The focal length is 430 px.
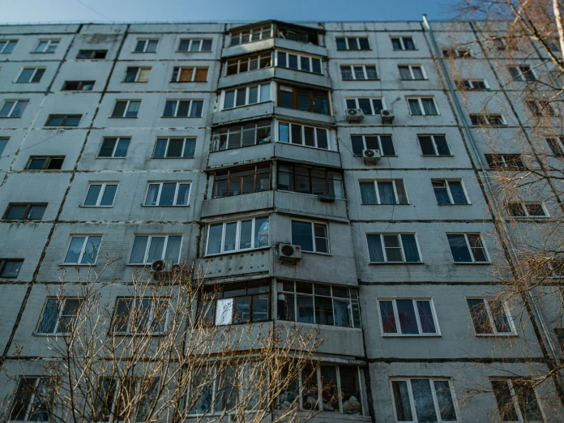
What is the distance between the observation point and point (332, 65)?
81.0 feet

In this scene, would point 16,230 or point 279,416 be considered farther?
point 16,230

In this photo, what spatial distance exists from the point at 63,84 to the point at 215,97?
8760 millimetres

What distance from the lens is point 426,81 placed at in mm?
23843

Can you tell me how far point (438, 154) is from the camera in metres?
20.6

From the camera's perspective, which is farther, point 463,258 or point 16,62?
point 16,62

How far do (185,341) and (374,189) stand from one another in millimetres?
10280

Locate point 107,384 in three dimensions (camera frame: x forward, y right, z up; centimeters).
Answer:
(1410, -575, -569)

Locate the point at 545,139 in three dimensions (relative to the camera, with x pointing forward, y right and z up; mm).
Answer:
(20559, 12427, 3380)

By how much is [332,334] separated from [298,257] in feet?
9.41

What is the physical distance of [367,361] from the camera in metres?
14.4

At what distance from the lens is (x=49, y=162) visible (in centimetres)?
2022

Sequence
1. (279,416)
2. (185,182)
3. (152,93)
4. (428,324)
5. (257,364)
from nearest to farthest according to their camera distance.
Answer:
(257,364) < (279,416) < (428,324) < (185,182) < (152,93)

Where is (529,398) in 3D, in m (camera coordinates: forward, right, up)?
(13.69, 7.77, -5.87)

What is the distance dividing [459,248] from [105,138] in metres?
17.0

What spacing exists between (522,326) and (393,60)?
16.2 m

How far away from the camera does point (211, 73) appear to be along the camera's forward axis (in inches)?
955

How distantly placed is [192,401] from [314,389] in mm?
5308

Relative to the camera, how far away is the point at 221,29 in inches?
1059

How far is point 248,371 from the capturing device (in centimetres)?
1264

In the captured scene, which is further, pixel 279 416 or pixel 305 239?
pixel 305 239

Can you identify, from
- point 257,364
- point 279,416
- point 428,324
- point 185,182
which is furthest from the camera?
point 185,182

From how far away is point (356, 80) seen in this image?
2384cm
